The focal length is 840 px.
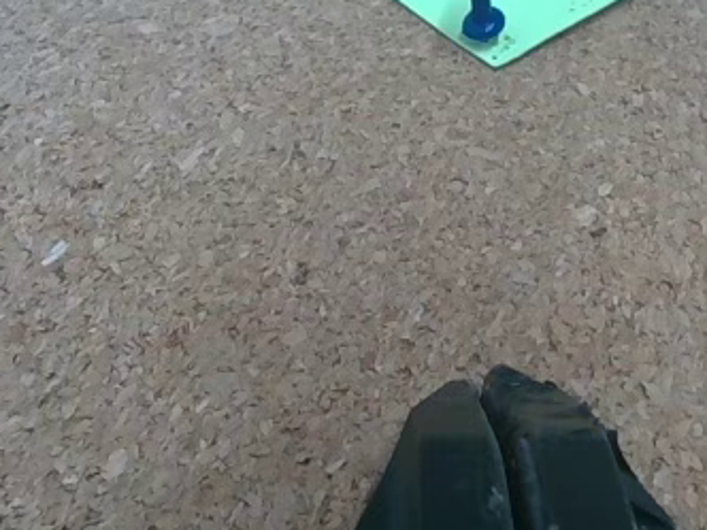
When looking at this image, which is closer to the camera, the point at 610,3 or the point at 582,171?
the point at 582,171

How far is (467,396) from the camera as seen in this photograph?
0.098m

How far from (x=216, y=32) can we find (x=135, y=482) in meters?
0.089

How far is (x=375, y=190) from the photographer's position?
13.1 centimetres

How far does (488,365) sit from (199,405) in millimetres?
38

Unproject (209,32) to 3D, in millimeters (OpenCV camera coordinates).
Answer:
(-26, -42, 157)

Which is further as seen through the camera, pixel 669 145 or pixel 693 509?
pixel 669 145

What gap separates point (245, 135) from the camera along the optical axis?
139mm

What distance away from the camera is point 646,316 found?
0.115m

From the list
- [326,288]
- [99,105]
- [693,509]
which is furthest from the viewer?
[99,105]

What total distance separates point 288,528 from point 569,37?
0.349ft

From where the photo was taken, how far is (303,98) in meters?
0.145

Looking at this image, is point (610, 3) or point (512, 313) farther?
point (610, 3)

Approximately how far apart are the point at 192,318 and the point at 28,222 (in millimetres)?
31

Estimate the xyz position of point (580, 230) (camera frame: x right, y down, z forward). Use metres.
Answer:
(0.034, -0.005, 0.125)

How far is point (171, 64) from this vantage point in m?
0.152

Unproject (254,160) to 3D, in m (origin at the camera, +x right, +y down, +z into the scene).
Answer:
(-0.015, -0.016, 0.135)

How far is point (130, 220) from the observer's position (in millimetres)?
128

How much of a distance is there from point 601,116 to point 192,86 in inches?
2.74

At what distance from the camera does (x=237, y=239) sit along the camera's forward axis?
0.409 feet

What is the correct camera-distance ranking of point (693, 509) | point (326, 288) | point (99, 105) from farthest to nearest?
1. point (99, 105)
2. point (326, 288)
3. point (693, 509)

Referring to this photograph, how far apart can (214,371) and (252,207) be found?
0.029 metres

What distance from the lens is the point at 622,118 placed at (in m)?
0.142
